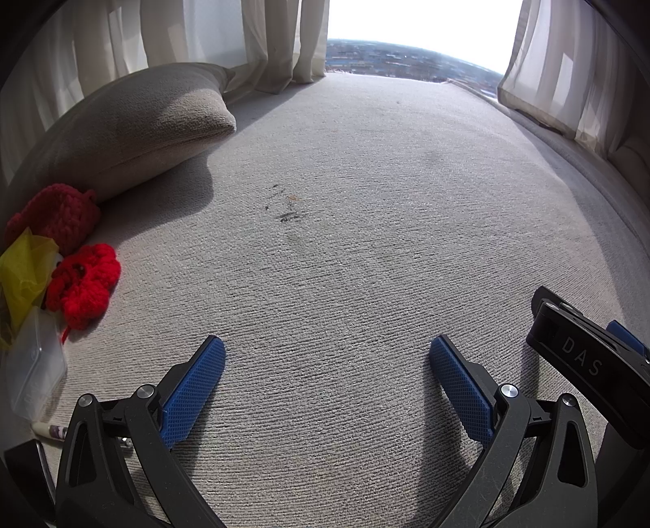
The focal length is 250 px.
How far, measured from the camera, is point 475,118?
1.158ft

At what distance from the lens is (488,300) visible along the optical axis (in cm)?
13.7

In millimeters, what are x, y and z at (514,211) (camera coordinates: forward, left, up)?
(190, -185, 58)

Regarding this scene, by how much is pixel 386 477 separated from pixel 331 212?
16.8 centimetres

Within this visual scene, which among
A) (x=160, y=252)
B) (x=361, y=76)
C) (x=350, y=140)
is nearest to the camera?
(x=160, y=252)

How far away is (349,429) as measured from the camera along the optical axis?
0.096 metres

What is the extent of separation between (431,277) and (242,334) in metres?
0.116

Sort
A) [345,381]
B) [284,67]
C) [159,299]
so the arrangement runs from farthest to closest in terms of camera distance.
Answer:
[284,67]
[159,299]
[345,381]

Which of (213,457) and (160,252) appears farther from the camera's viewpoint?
(160,252)

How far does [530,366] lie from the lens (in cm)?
10.8

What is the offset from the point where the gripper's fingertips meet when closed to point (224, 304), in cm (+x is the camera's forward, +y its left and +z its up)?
(0.2, 5.7, 1.5)

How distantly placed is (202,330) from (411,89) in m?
0.617

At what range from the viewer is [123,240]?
0.161 meters

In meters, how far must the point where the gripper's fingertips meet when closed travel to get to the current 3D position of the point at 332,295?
0.022

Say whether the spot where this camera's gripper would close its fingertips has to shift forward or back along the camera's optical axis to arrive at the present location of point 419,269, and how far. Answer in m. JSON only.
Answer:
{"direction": "forward", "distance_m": 0.020}

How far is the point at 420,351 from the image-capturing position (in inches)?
4.68

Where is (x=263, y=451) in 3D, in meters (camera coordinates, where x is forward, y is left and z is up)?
(0.088, 0.028, -0.081)

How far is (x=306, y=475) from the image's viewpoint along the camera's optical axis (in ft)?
0.268

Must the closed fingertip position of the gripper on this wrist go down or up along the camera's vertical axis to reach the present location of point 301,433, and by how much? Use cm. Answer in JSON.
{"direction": "down", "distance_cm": 3.8}

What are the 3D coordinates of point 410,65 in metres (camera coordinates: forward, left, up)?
(0.603, -0.285, 0.697)

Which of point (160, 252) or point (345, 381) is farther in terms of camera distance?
point (160, 252)

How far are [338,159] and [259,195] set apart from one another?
0.289ft

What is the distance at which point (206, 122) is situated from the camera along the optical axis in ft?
0.518

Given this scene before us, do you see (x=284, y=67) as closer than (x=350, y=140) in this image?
No

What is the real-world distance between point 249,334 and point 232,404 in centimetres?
3.8

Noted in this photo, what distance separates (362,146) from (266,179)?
0.113 m

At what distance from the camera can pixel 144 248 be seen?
0.512 feet
